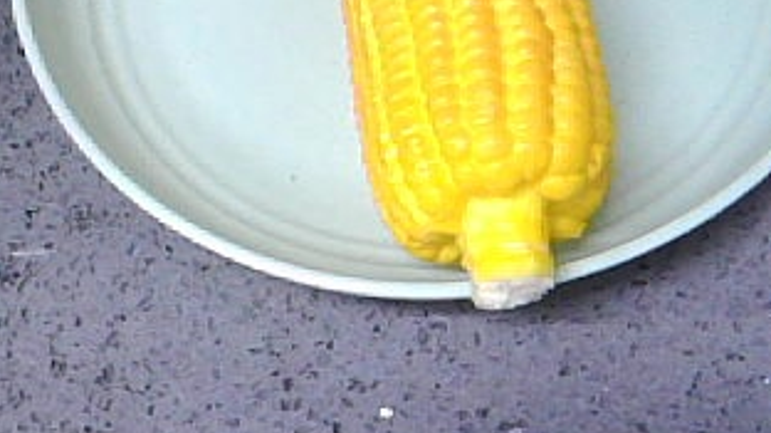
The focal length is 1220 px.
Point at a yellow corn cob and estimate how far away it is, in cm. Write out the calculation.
Pixel: (483, 107)
Edges: (350, 36), (585, 6)
Span in pixels = sqrt((585 - 350)**2 + (36 - 6)**2) = 237 px
Actual span ~ 4.7 cm
Depth = focal length * actual span / span in pixels = 1220 * 4.7 / 237 = 24.2 cm
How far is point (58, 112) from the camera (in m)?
0.263
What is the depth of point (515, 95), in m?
0.223
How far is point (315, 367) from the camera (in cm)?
26.3
